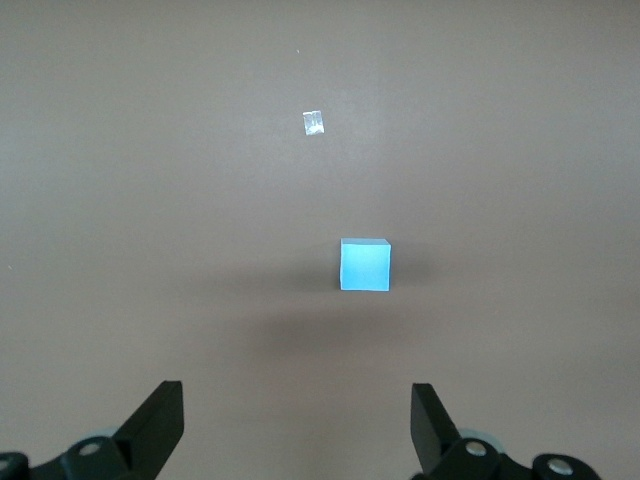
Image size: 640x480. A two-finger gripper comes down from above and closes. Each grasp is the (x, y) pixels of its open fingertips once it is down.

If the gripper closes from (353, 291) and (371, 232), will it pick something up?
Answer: Yes

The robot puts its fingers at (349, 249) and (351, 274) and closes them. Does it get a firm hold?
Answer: No

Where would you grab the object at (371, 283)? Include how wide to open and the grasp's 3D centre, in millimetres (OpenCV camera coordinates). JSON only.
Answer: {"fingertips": [[332, 262], [394, 263]], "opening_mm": 85, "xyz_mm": [55, 25, 528]}

